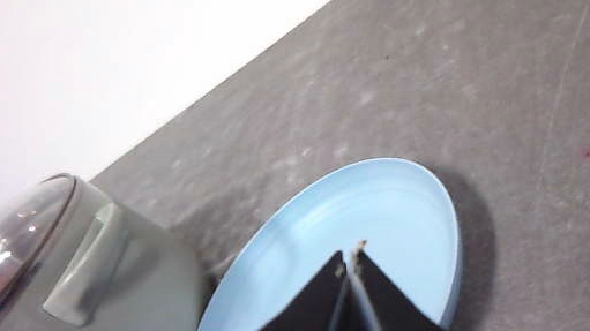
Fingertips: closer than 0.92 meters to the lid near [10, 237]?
yes
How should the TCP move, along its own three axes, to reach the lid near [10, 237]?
left 0.282 meters, down 0.143 meters, forward 0.270 meters
